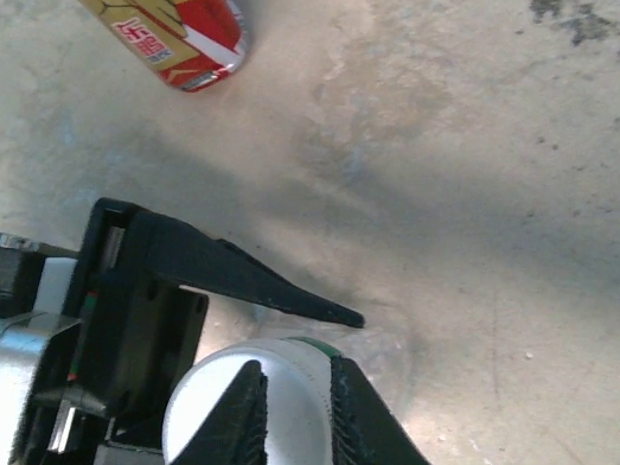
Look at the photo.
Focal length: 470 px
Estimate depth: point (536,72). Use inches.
Around 10.1 inches
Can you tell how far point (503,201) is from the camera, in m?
Around 0.250 metres
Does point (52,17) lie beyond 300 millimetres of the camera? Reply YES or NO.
YES
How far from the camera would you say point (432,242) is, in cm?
Around 25.7 centimetres
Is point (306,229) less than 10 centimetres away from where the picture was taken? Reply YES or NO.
NO
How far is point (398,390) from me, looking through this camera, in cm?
Around 24.8 centimetres
